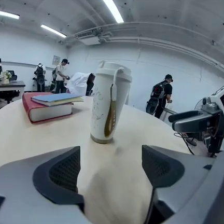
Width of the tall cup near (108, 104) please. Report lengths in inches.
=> approx. 2.8 in
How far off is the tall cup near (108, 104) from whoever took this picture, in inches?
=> approx. 6.7 in
